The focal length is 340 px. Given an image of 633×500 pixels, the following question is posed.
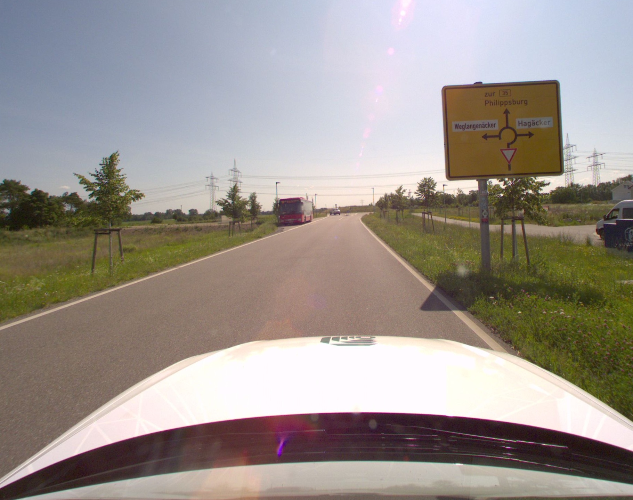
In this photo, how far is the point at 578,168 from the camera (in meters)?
7.75

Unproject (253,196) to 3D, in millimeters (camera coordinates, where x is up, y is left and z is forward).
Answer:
(6037, 6914, 38307)

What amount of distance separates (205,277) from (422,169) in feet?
19.7

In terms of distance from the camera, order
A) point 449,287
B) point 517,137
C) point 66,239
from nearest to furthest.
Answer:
1. point 449,287
2. point 517,137
3. point 66,239

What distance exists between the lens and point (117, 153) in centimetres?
1143

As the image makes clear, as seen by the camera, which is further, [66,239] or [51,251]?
[66,239]

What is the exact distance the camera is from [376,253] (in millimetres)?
11527

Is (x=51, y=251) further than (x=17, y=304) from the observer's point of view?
Yes

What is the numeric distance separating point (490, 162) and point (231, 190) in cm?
1911

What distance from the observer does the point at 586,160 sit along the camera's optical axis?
7.52 metres

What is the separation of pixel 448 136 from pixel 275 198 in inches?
1761

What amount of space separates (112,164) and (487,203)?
12586 millimetres

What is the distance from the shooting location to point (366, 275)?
7.78 meters

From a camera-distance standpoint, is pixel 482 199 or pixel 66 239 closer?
pixel 482 199

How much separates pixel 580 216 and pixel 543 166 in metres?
37.4

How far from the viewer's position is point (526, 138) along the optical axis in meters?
7.95

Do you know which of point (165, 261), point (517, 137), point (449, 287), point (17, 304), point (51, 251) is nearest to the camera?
point (449, 287)

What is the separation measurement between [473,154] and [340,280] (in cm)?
474

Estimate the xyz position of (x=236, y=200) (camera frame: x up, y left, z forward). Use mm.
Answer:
(3468, 5444, 23658)

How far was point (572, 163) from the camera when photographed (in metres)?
7.71

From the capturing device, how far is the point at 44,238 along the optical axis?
197 feet

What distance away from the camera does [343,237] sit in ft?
59.7

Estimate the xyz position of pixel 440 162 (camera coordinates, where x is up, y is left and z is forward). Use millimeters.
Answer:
(2218, -3255, 8327)
